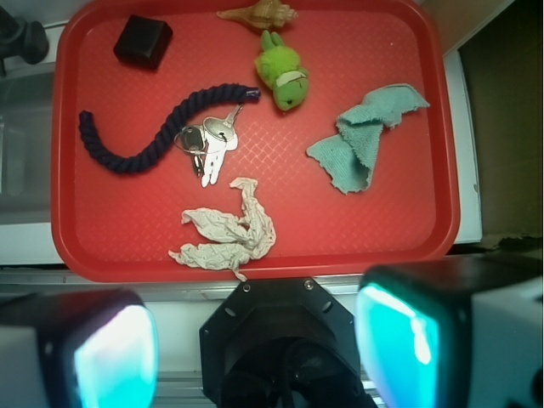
- Estimate the distance from the camera to the point at x=116, y=141. Use metres. Leave out the unit.
= 0.284
- Depth of the point at x=449, y=201 from the viewer (metres)? Leave out the unit.
= 0.273
- I need to know if the plush located at x=284, y=72 is closer than 0.4 m to the camera.
= Yes.
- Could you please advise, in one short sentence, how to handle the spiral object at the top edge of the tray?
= Grip it gently around its middle, as it may be brittle and could chip.
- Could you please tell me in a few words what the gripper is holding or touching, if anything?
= Nothing, it's empty
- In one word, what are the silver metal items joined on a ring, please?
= Keys
- In this picture, how far from the camera is the point at x=467, y=53 (metres)? Leave out the unit.
= 0.295
